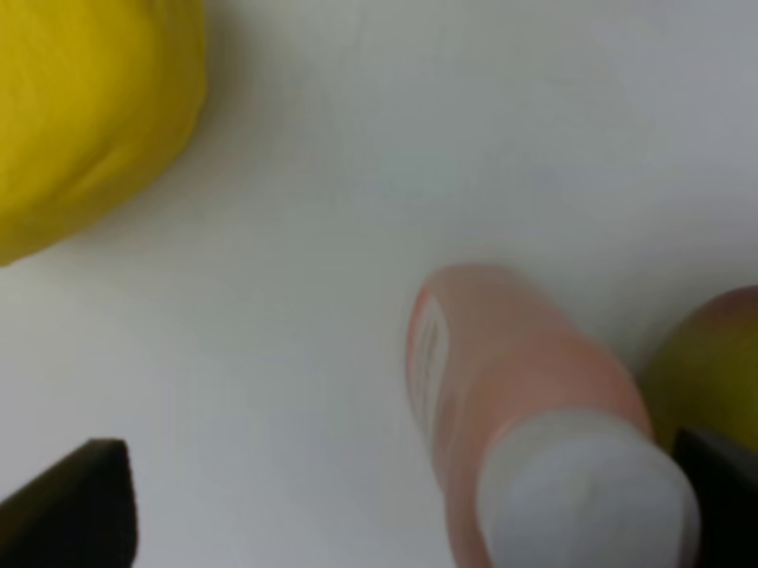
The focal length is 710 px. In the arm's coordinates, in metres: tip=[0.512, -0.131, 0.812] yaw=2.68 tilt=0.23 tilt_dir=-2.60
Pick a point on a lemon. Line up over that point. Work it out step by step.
Lemon: pixel (83, 107)
Where the gripper would land: (358, 338)
Offset right in the picture ~ -0.054 m
Offset up in the picture ~ 0.060 m
Picture right, in the arm's axes = (cos(yaw), sin(yaw)) = (cos(2.68), sin(2.68)) = (-0.895, 0.445)
Picture up, in the arm's axes = (-sin(yaw), cos(yaw)) = (-0.445, -0.895)
Move = offset right * picture right + offset up * picture up = -0.054 * (-0.895, 0.445) + 0.060 * (-0.445, -0.895) = (0.022, -0.078) m
New position = tip + move = (0.512, -0.131) + (0.022, -0.078) = (0.534, -0.209) m
Distance to move = sqrt(0.022**2 + (-0.078)**2) = 0.081 m
Lined up already (within 0.02 m)? 0.081 >= 0.02, so no
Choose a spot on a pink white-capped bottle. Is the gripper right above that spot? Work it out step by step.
Pink white-capped bottle: pixel (521, 414)
Where the gripper would land: (358, 338)
Offset right in the picture ~ 0.016 m
Offset up in the picture ~ 0.012 m (measured parallel to the ground, though from here the point appears below the landing spot)
Picture right, in the arm's axes = (cos(yaw), sin(yaw)) = (cos(2.68), sin(2.68)) = (-0.895, 0.445)
Picture up, in the arm's axes = (-sin(yaw), cos(yaw)) = (-0.445, -0.895)
Move = offset right * picture right + offset up * picture up = 0.016 * (-0.895, 0.445) + 0.012 * (-0.445, -0.895) = (-0.020, -0.004) m
New position = tip + move = (0.512, -0.131) + (-0.020, -0.004) = (0.492, -0.135) m
Distance to move = sqrt((-0.020)**2 + (-0.004)**2) = 0.02040 m
Lined up (within 0.02 m)? 0.02040 >= 0.02, so no
